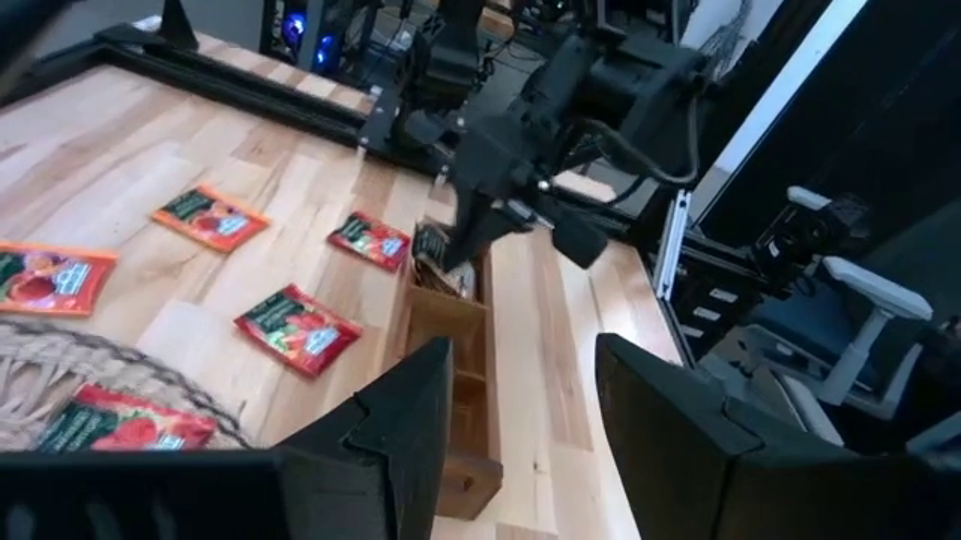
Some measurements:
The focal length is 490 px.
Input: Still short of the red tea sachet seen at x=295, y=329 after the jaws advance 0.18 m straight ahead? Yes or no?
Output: Yes
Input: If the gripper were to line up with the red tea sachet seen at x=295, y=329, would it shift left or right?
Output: The red tea sachet seen at x=295, y=329 lies to the gripper's left.
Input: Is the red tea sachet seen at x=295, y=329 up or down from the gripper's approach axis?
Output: In gripper coordinates, the vertical direction toward the red tea sachet seen at x=295, y=329 is down.
